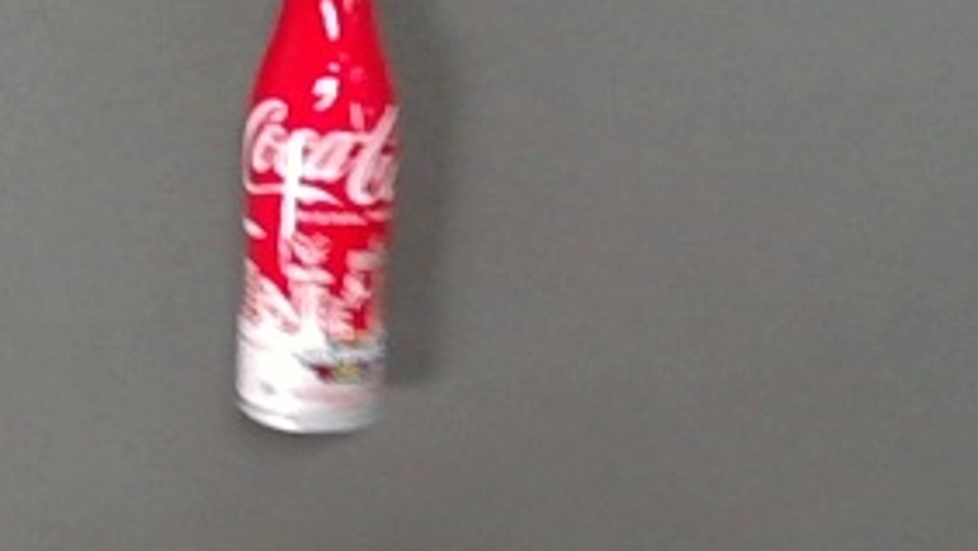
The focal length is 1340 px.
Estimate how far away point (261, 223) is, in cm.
46.1
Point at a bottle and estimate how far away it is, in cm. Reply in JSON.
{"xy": [324, 102], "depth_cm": 44.6}
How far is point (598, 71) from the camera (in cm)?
46.9
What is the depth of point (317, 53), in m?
0.442
